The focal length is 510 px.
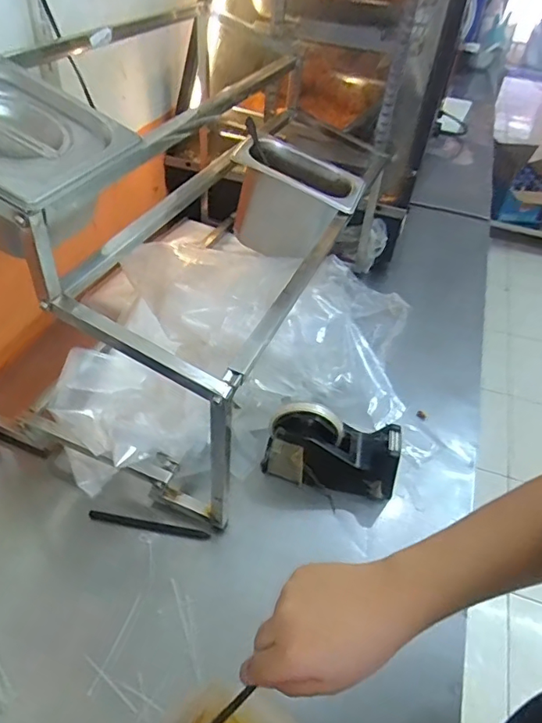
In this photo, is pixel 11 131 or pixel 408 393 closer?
pixel 11 131

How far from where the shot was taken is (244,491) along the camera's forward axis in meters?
0.617

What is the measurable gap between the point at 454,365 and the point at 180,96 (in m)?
0.687

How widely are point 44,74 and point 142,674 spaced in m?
0.694

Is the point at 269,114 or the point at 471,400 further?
the point at 269,114

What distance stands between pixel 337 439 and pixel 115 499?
0.978 feet

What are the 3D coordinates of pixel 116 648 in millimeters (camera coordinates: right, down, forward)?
(-147, 274, 489)

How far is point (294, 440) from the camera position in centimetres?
60.6

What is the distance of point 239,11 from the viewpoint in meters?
0.865

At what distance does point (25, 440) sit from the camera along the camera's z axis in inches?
25.06

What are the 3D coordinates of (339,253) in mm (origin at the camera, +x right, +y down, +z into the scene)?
(134, -212, 1006)

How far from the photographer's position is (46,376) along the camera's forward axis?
821 mm

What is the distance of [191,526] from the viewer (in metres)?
0.592

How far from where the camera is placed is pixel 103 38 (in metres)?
0.607

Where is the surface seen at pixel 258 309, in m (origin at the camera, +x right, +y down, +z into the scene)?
(-0.015, -0.066, 0.647)

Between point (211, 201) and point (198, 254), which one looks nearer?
point (198, 254)

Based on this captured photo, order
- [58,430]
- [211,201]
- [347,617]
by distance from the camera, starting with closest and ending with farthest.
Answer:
[347,617] < [58,430] < [211,201]

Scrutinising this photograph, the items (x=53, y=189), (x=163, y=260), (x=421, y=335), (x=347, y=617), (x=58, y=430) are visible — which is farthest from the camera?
(x=421, y=335)

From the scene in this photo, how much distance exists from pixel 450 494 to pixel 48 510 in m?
0.624

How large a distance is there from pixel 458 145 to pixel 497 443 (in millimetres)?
1051

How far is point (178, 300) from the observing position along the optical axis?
2.055 ft

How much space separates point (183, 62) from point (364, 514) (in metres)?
0.802

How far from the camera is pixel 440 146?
172.8 centimetres
